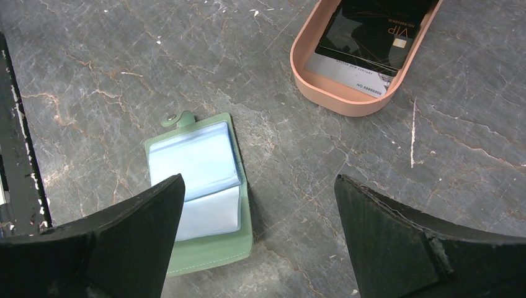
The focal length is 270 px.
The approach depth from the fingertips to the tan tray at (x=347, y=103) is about 92 mm.
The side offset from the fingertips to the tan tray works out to 74 mm right.
